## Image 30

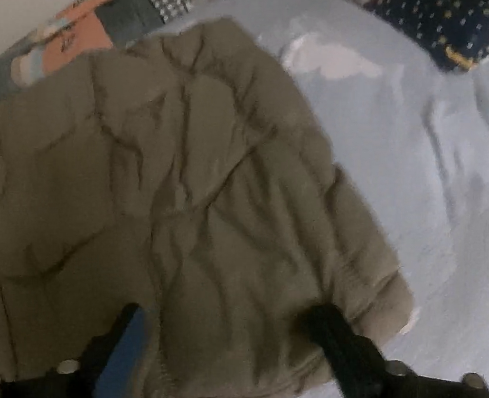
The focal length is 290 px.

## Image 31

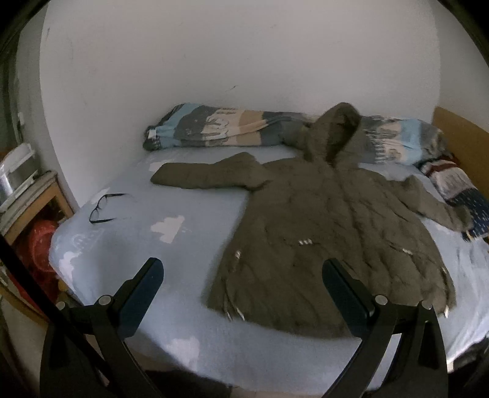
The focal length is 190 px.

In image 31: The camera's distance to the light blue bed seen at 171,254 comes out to 39cm.
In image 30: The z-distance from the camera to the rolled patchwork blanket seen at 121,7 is 50cm.
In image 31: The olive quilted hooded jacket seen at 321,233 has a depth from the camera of 36cm.
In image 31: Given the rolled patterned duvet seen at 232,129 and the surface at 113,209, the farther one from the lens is the rolled patterned duvet seen at 232,129.
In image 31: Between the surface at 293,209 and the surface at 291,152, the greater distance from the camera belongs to the surface at 291,152.
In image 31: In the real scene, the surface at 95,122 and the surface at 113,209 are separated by 39cm, point to point.
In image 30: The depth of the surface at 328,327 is 9cm.
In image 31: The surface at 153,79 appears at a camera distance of 80cm.
